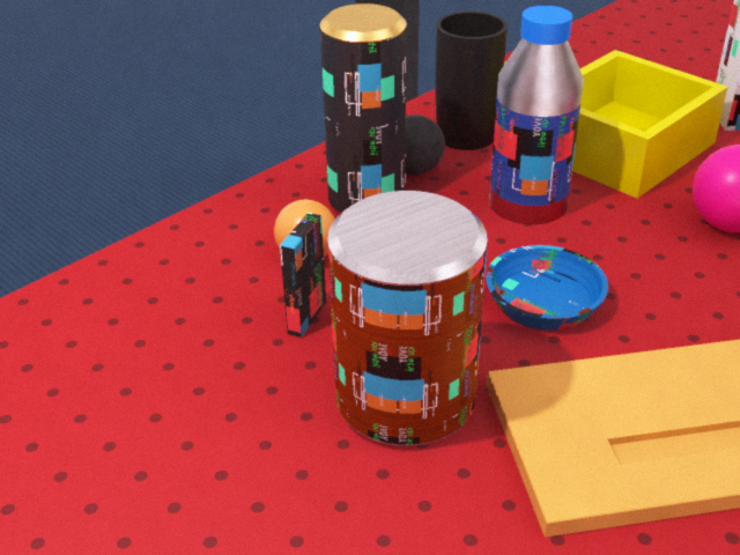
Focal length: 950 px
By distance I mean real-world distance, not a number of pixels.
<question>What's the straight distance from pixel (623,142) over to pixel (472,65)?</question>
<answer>11.9 cm</answer>
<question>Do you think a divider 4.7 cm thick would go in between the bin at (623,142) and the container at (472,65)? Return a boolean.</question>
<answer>false</answer>
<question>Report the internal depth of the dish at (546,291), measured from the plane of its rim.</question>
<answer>1.3 cm</answer>
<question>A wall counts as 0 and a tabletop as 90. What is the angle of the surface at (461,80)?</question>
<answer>1°</answer>
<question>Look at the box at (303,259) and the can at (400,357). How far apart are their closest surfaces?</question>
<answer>4.0 cm</answer>
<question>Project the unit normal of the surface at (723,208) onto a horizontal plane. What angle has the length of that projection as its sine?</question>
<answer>88°</answer>
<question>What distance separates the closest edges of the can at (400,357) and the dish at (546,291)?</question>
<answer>4.7 cm</answer>
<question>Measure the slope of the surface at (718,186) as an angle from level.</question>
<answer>66°</answer>
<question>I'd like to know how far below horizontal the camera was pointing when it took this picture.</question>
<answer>37°</answer>
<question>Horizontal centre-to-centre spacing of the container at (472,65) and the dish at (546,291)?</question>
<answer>20.7 cm</answer>
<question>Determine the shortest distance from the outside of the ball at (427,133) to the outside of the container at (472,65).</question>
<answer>2.1 cm</answer>
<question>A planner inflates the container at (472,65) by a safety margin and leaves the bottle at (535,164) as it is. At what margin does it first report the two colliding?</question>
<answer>5.1 cm</answer>
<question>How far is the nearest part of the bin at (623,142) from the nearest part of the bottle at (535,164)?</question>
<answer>3.0 cm</answer>
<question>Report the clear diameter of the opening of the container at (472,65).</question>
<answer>4.5 cm</answer>
